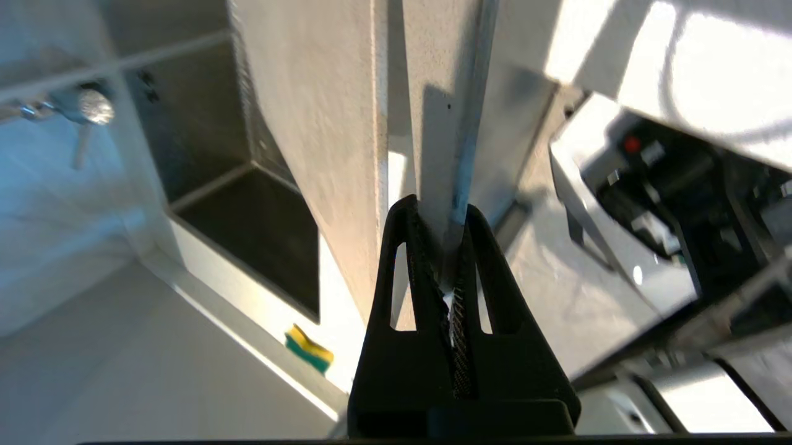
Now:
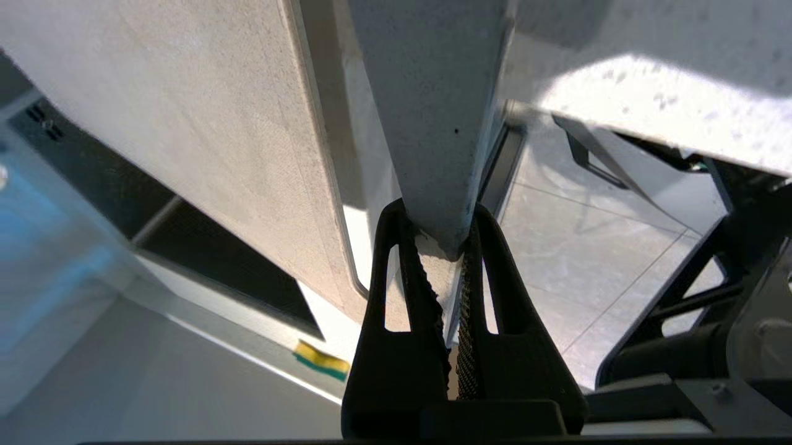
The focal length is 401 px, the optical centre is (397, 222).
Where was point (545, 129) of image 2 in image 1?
[548, 211]
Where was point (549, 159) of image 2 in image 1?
[548, 240]
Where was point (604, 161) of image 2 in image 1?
[596, 241]
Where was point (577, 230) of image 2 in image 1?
[565, 315]
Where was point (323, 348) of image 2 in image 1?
[313, 336]
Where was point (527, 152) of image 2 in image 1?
[530, 231]
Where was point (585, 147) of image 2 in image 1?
[581, 225]
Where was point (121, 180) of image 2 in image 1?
[182, 150]
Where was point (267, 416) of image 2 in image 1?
[241, 397]
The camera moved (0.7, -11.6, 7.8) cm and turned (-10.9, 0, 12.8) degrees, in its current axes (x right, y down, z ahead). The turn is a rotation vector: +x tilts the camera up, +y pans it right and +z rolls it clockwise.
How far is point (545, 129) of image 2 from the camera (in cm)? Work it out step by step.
Same point in image 1: (548, 211)
Lens distortion: small
With the camera's turn undone = (548, 211) rotated by (10.9, 0, -12.8) degrees = (538, 99)
Shift in y = 99 - 129 = -30 px
Pixels from centre = 99 - 222 = -123 px
Depth = (focal length · move down - pixels from centre · move ahead) / shift = (401 · (-11.6) - (-123) · 7.8) / (-30) = (-4651.6 - (-959.4)) / (-30) = -3692.2 / (-30) = 123.1 cm
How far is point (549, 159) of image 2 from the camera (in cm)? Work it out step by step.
Same point in image 1: (548, 240)
Lens distortion: small
With the camera's turn undone = (548, 240) rotated by (10.9, 0, -12.8) degrees = (542, 129)
Shift in y = 129 - 159 = -30 px
Pixels from centre = 129 - 222 = -93 px
Depth = (focal length · move down - pixels from centre · move ahead) / shift = (401 · (-11.6) - (-93) · 7.8) / (-30) = (-4651.6 - (-725.4)) / (-30) = -3926.2 / (-30) = 130.9 cm
